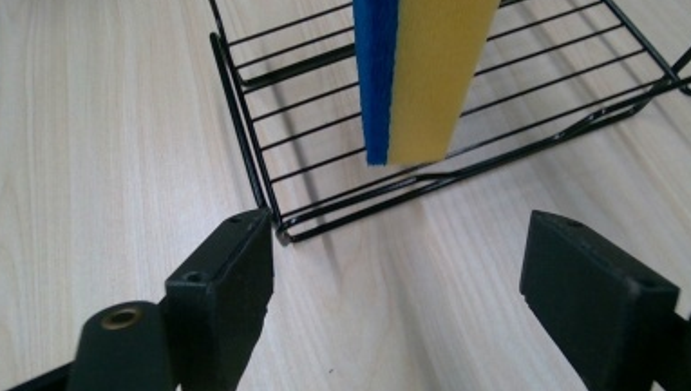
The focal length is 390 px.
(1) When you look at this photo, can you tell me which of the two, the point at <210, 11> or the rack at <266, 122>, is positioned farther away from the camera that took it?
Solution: The point at <210, 11>
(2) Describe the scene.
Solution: A black wire rack sits on a pale wood-grain surface, with a blue and yellow sponge at the rack. Two black gripper jaws reach in from the bottom of the view.
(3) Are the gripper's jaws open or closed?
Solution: The gripper's jaws are open, with nothing held between them.
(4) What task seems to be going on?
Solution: A gripper seems to be working with a sponge at a wire rack, either placing it or picking it up.
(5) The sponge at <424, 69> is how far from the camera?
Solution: 11.7 centimeters
